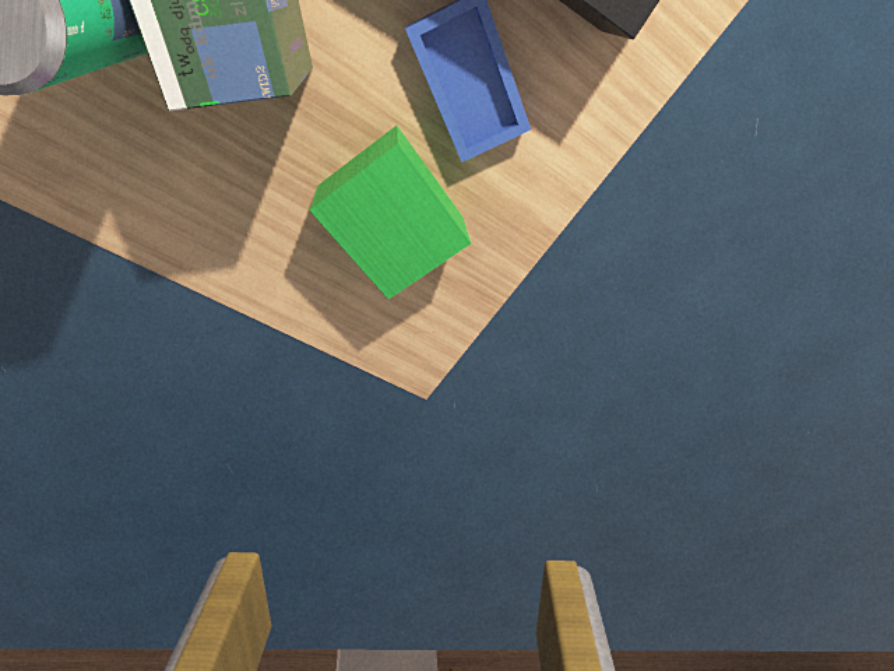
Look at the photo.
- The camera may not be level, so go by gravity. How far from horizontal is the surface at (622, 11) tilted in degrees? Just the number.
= 0
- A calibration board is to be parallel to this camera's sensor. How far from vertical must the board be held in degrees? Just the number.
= 57
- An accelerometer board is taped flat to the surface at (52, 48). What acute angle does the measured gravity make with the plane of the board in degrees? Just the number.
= 47
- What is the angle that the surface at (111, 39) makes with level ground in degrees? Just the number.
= 90
